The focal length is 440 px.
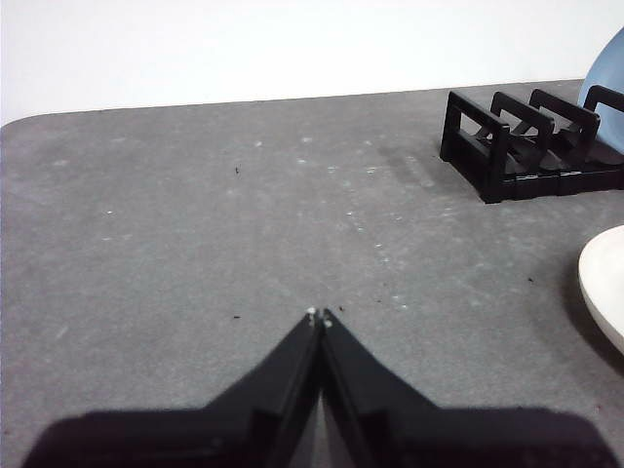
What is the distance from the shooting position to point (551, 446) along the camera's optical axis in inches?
2.01

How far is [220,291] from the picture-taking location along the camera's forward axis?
327 mm

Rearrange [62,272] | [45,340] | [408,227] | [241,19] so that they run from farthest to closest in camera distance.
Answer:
[241,19], [408,227], [62,272], [45,340]

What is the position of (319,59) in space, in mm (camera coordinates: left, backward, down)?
(0, -719, -283)

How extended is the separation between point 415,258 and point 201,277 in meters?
0.170

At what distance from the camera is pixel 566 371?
263mm

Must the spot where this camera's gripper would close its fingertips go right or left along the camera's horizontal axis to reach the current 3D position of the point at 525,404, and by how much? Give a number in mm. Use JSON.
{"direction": "right", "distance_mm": 112}

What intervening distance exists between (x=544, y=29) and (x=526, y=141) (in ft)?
1.427

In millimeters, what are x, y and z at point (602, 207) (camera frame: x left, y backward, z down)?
(-270, -425, -26)

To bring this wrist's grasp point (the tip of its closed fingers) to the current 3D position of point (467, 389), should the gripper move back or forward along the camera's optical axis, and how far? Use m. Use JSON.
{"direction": "forward", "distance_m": 0.131}

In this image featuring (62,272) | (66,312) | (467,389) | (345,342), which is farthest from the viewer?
(62,272)

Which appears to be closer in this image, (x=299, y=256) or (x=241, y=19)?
(x=299, y=256)

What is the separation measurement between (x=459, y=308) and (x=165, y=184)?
327 millimetres

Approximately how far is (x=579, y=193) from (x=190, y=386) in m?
0.409

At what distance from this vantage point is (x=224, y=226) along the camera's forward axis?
402mm

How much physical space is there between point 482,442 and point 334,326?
6.6 cm

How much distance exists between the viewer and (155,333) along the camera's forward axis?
29.1 centimetres

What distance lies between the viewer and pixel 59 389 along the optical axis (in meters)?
0.257

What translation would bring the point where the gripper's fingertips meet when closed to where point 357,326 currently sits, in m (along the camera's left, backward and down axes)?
(-0.025, -0.173, 0.032)

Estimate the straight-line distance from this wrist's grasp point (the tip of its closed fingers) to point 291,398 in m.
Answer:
0.042

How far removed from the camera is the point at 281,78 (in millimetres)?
723

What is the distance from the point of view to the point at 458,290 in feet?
1.070

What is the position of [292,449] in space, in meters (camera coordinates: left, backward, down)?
(0.005, -0.083, 0.040)

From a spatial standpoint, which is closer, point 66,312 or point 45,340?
point 45,340

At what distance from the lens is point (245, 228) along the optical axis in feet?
1.309

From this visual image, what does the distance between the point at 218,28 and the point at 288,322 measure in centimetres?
53.7

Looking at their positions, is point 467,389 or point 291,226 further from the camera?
point 291,226
